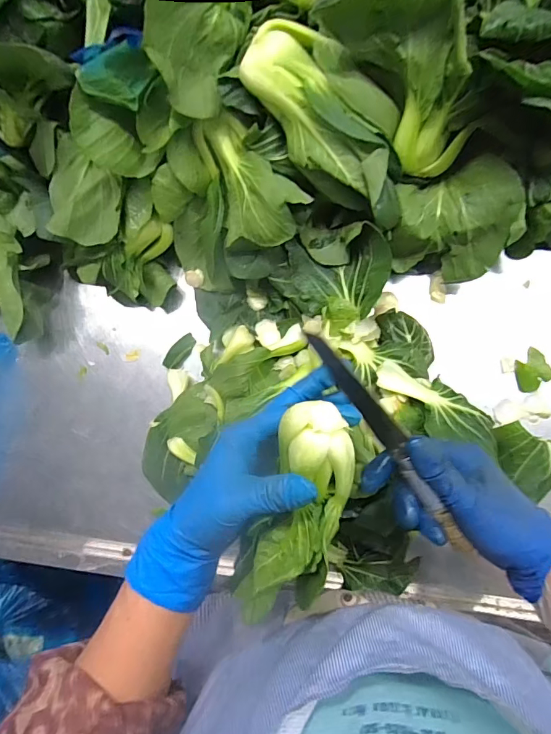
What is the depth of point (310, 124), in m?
0.350
